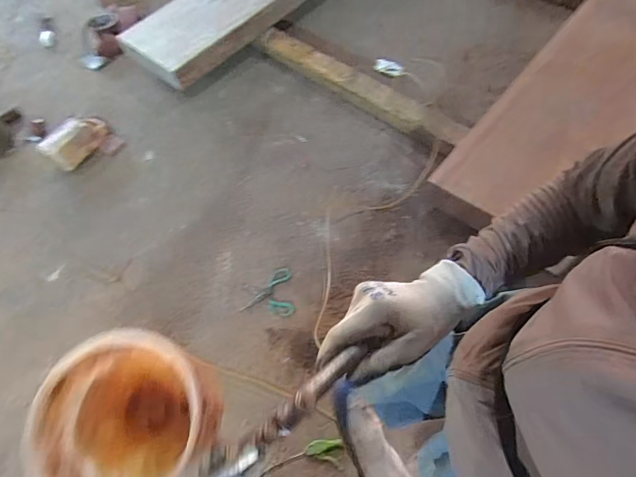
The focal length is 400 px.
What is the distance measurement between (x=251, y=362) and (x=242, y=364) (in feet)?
0.10

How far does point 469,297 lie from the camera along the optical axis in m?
0.38

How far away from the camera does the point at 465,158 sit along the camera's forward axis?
1.50 meters

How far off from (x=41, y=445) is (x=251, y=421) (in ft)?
3.75

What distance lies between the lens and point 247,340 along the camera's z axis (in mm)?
1418

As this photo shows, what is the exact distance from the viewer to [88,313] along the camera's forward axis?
1.53m

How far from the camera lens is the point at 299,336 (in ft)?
4.65

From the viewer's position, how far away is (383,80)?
1981 millimetres

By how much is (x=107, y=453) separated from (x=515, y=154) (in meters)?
1.57

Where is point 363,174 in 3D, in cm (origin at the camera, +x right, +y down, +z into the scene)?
(19.9, -28.4, 179.6)

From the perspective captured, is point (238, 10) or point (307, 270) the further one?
point (238, 10)

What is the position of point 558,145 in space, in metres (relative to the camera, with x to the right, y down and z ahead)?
(0.868, -0.337, 1.483)

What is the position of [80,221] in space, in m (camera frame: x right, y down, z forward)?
(-1.003, -0.072, 1.679)

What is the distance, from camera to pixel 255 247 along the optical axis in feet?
5.30

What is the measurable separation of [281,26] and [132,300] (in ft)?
5.82

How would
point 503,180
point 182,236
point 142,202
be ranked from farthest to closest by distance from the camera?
point 142,202 → point 182,236 → point 503,180

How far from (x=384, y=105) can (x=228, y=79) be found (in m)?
0.82

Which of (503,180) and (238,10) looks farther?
(238,10)

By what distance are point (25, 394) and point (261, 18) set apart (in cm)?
201.7

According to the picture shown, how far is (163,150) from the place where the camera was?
6.445 feet

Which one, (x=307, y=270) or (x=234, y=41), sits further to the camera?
(x=234, y=41)

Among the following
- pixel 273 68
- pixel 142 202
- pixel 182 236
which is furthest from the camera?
pixel 273 68

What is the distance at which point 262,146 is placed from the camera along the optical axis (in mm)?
1836
